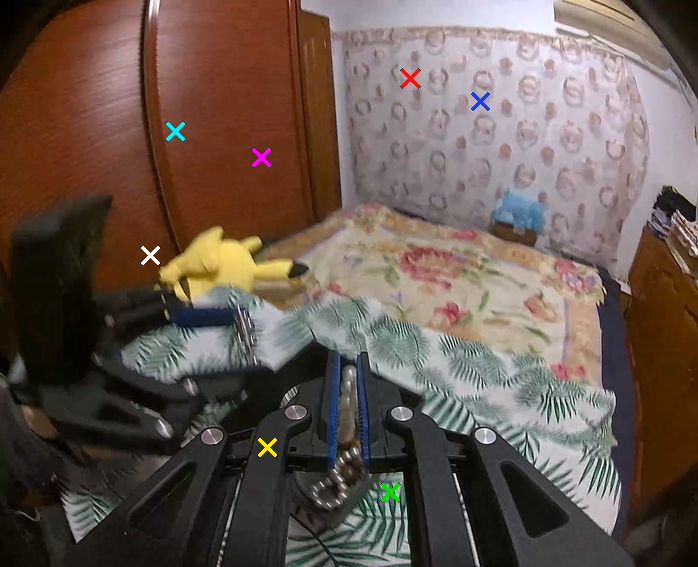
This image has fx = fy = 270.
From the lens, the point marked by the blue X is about one thousand two hundred eighty millimetres away.
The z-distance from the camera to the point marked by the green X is one hundred eighty-five millimetres.
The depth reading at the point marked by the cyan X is six hundred sixty-three millimetres.
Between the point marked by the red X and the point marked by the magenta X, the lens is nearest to the point marked by the magenta X.
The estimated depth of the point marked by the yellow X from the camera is sixty-three millimetres.
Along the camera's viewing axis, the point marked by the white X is seven hundred eighty-nine millimetres out.
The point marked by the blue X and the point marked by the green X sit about two thousand six millimetres from each other.
